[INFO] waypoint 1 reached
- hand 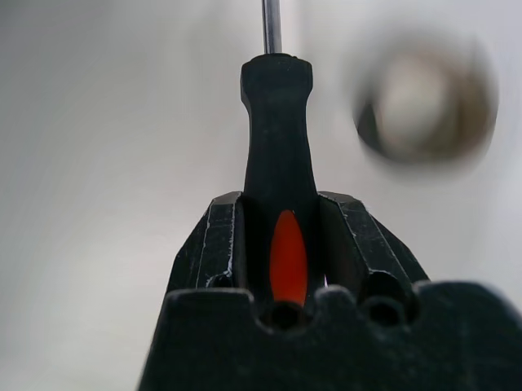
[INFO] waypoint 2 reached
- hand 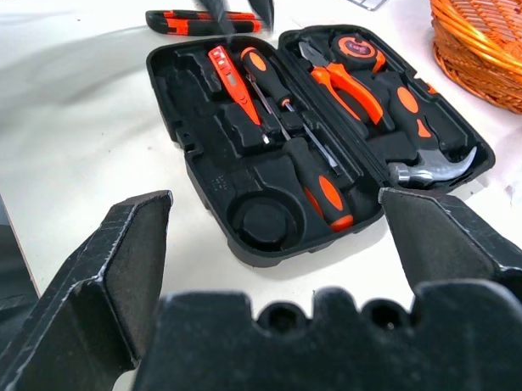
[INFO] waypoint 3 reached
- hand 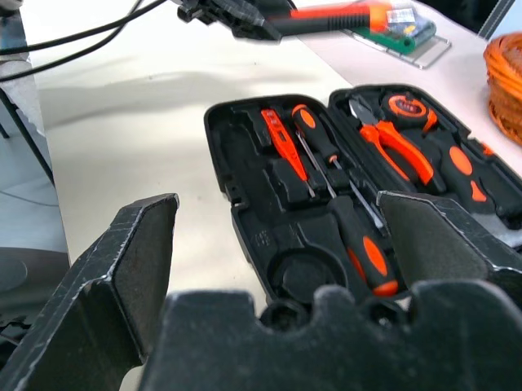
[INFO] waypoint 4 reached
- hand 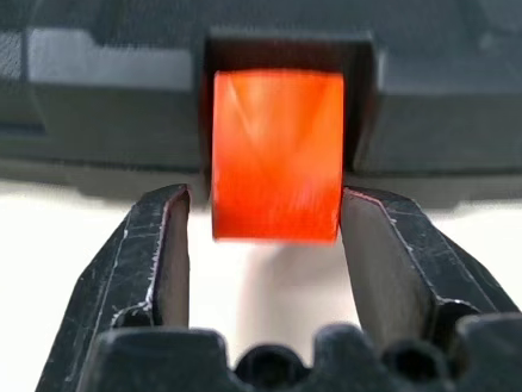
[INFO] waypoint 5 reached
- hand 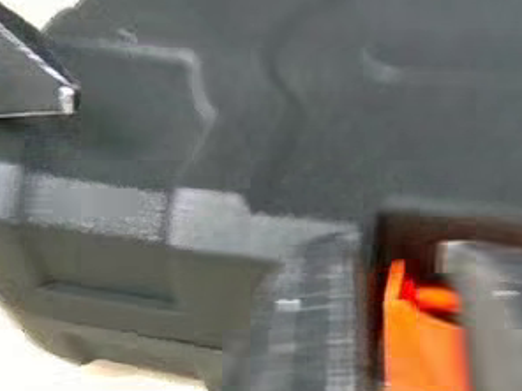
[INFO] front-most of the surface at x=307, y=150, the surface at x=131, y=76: surface at x=307, y=150
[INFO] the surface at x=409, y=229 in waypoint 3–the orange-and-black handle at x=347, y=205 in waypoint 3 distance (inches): 7.6
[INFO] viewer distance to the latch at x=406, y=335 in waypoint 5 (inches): 5.0
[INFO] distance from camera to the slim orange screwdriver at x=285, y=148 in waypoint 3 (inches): 12.4
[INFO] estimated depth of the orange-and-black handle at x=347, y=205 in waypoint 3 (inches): 10.8
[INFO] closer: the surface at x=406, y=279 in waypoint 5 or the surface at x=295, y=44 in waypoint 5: surface at x=406, y=279 in waypoint 5
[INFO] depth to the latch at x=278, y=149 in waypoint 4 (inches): 4.1
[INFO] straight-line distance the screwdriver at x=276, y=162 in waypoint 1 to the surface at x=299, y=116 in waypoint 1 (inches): 0.7
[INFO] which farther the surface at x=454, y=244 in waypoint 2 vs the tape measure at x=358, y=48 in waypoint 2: tape measure at x=358, y=48 in waypoint 2
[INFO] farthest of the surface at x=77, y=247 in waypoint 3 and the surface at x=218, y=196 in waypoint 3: surface at x=218, y=196 in waypoint 3
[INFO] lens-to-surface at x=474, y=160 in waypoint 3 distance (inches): 12.8
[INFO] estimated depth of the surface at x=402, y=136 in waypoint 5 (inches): 5.7
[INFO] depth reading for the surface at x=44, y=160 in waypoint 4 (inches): 4.9
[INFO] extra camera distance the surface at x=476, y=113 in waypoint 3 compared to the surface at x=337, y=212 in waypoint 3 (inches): 6.1
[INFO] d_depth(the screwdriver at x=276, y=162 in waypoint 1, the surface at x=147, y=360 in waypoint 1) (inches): 1.7
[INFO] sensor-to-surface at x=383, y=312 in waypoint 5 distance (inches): 5.1
